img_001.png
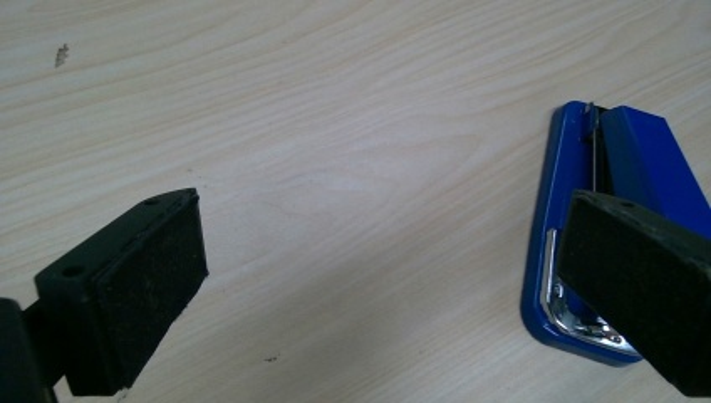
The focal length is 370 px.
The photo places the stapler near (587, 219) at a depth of 82mm.
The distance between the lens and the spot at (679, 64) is 241mm.
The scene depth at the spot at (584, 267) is 84mm.
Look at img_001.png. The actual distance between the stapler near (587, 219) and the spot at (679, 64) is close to 247mm.
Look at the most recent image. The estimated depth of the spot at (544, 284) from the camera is 170mm.
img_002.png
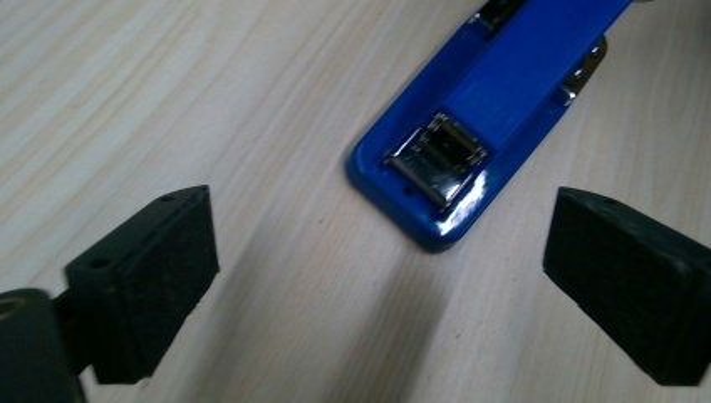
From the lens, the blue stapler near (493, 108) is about 119mm away.
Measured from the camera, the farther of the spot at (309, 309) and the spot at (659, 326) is the spot at (309, 309).
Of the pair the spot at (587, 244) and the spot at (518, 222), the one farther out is the spot at (518, 222).
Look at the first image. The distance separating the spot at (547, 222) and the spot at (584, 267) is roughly 108mm.
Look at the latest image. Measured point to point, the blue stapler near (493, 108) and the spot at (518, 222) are 48mm apart.
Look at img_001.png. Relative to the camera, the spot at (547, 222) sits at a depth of 183mm.
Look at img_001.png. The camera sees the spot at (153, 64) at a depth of 201mm.
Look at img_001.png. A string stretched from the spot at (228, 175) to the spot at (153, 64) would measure 82mm.
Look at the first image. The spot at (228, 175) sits 182mm from the camera.
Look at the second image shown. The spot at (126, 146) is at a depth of 120mm.
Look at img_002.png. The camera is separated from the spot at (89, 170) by 115mm.
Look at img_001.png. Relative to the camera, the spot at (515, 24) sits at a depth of 241mm.
